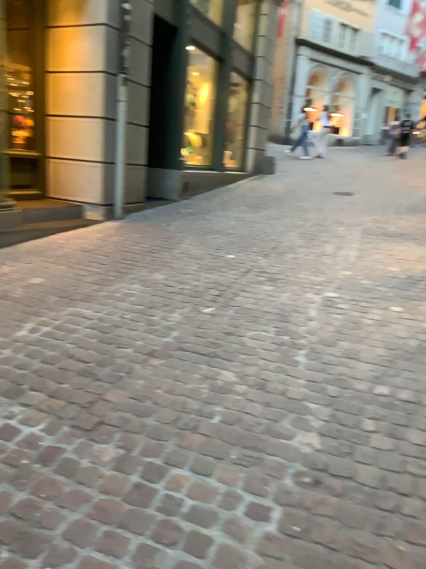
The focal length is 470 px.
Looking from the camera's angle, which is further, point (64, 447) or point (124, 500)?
point (64, 447)

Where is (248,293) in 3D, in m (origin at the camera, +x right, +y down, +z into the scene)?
(0.27, 0.11, 3.43)

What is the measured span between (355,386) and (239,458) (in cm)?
80

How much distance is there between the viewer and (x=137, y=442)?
1799 mm

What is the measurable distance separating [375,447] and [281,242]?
3.23 meters

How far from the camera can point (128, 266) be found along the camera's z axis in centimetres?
387

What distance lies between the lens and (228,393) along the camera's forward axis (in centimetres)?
215

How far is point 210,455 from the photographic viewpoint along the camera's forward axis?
1.74 metres

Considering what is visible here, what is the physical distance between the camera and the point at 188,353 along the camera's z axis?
2512 millimetres

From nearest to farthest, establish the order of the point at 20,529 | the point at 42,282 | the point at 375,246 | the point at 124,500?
the point at 20,529 < the point at 124,500 < the point at 42,282 < the point at 375,246

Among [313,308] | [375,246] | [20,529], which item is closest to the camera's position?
[20,529]

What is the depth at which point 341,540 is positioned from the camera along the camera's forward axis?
1.41 meters

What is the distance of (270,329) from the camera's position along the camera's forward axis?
9.39 ft

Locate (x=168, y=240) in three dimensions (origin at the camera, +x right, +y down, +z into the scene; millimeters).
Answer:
(-442, -387, 4742)

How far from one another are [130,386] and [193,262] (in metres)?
2.03

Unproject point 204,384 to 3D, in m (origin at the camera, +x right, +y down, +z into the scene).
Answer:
(-0.04, 0.50, 2.22)

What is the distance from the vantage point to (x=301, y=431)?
1.90m

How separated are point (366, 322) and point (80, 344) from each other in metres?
1.77

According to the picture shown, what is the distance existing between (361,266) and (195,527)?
319 centimetres

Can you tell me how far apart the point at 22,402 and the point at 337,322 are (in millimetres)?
1908

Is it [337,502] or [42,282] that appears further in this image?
[42,282]

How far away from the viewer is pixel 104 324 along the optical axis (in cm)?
280

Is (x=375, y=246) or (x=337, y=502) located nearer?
(x=337, y=502)
